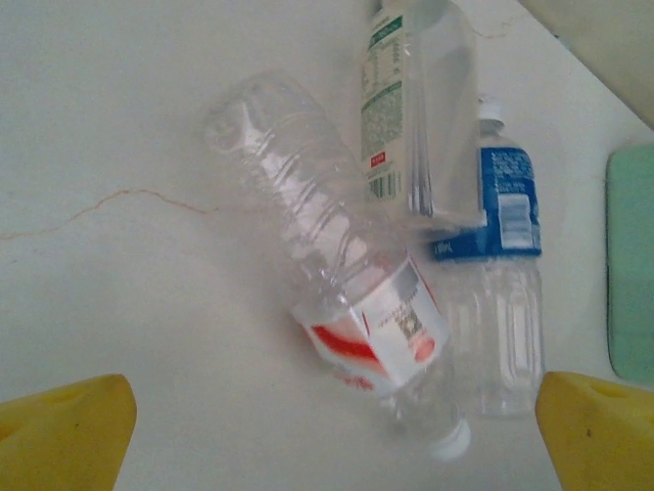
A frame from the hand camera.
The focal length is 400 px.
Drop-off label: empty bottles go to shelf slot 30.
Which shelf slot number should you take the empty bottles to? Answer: The empty bottles should go to shelf slot 30.
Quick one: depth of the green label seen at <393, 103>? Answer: 22.8 centimetres
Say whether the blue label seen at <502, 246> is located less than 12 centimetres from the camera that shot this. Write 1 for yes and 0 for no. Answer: 0
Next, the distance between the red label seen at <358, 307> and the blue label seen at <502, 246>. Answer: 11.2 centimetres
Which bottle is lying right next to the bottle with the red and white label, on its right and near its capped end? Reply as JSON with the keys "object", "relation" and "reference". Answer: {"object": "bottle with the blue label", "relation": "next to", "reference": "bottle with the red and white label"}
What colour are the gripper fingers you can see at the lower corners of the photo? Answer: The gripper fingers are yellow.
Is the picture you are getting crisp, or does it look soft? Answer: The picture looks somewhat soft, with fine detail such as small print blurred.
